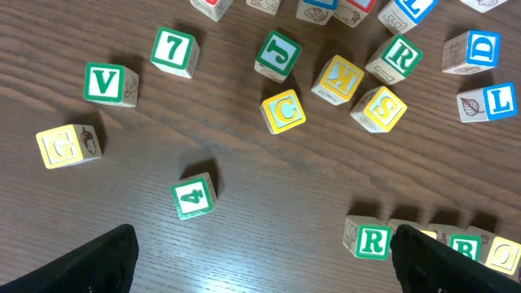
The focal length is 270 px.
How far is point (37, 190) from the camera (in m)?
0.240
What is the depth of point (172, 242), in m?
0.251
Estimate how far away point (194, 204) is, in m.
0.221
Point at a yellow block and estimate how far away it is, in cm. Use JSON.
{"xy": [386, 108], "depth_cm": 22.9}
